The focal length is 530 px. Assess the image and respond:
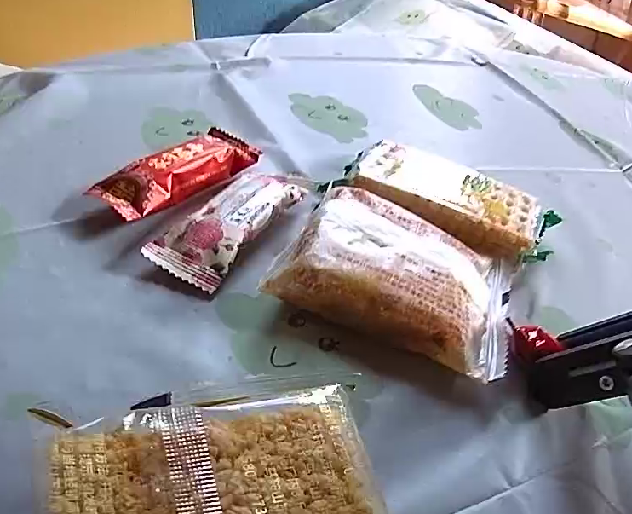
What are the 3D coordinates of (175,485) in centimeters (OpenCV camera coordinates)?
(-2.8, 4.5, 9.5)

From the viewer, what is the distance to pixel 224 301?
0.19 metres

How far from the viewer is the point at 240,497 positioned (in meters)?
0.10

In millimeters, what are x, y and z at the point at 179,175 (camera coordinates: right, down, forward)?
(-58, -38, 225)

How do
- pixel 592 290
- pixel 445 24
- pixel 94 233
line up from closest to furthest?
pixel 94 233, pixel 592 290, pixel 445 24

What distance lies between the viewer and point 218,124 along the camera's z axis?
0.29m

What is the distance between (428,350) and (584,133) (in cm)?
31.2

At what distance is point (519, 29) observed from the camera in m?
0.67

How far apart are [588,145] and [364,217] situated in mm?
270

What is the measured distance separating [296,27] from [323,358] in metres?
0.85

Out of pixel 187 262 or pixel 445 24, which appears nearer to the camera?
pixel 187 262

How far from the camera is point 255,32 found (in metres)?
0.91

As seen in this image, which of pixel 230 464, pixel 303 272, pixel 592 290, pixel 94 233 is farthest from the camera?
pixel 592 290

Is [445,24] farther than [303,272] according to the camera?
Yes

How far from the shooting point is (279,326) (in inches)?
7.09

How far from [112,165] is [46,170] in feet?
0.12

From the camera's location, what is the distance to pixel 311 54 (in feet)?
1.32

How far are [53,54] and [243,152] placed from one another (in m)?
0.74

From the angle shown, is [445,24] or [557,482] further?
[445,24]

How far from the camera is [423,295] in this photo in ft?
0.58

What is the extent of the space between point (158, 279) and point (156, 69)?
21.8cm

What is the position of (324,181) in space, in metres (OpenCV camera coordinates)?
(0.005, -0.037, 0.257)

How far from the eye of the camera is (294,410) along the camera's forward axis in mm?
118
